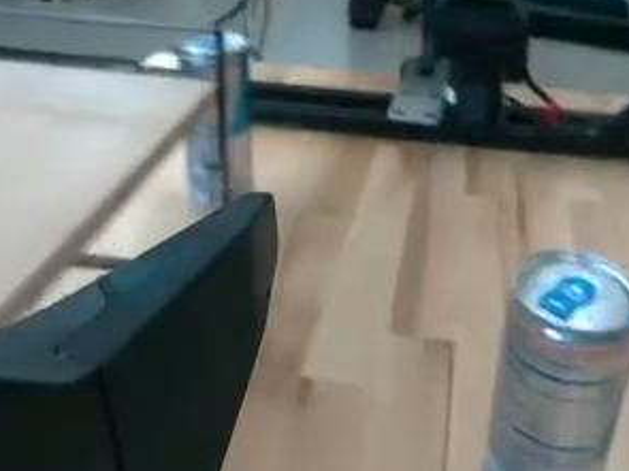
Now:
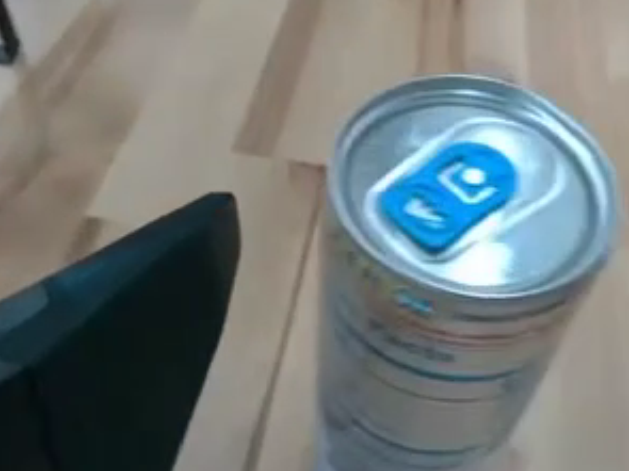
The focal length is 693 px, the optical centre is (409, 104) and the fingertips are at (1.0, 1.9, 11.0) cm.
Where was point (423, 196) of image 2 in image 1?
[554, 297]
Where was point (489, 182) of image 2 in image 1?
[582, 290]
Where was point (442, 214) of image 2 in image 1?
[563, 302]
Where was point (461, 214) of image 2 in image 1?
[571, 302]
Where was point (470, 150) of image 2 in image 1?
[573, 278]
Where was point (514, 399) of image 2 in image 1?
[606, 410]
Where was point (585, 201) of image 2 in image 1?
[627, 298]
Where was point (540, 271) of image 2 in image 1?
[611, 325]
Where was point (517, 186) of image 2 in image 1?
[595, 291]
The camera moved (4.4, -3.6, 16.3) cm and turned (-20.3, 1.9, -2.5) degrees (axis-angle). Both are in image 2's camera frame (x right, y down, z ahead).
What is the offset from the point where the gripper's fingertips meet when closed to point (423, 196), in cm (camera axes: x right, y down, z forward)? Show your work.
In image 1: (554, 297)
Lens distortion: small
Without the rotation = (554, 297) rotated by (20.3, -1.9, 2.5) degrees = (522, 52)
Parallax in y = 52 - 196 = -144 px
Pixels from centre = 52 - 104 = -52 px
Depth = (focal length * move down - pixels from centre * move ahead) / parallax = (693 * (-3.6) - (-52) * 16.3) / (-144) = (-2494.8 - (-847.6)) / (-144) = -1647.2 / (-144) = 11.4 cm
Right of the camera = (x - centre x) * depth / focal length = (423 - 409) * 11.4 / 693 = 0.2 cm
Down from the camera = (y - centre y) * depth / focal length = (196 - 104) * 11.4 / 693 = 1.5 cm
Offset = (right, down, depth) - fingertips = (0.2, 1.5, 11.4) - (1.0, 1.9, 11.0) = (-0.8, -0.4, 0.4) cm
Between the fingers? maybe
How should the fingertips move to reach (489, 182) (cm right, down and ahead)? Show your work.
In image 1: (582, 290)
Lens distortion: small
Without the rotation = (582, 290) rotated by (20.3, -1.9, 2.5) degrees = (550, 46)
Parallax in y = 46 - 182 = -136 px
Pixels from centre = 46 - 104 = -58 px
Depth = (focal length * move down - pixels from centre * move ahead) / parallax = (693 * (-3.6) - (-58) * 16.3) / (-136) = (-2494.8 - (-945.4)) / (-136) = -1549.4 / (-136) = 11.4 cm
Right of the camera = (x - centre x) * depth / focal length = (489 - 409) * 11.4 / 693 = 1.3 cm
Down from the camera = (y - centre y) * depth / focal length = (182 - 104) * 11.4 / 693 = 1.3 cm
Offset = (right, down, depth) - fingertips = (1.3, 1.3, 11.4) - (1.0, 1.9, 11.0) = (0.3, -0.6, 0.4) cm
Between the fingers? maybe
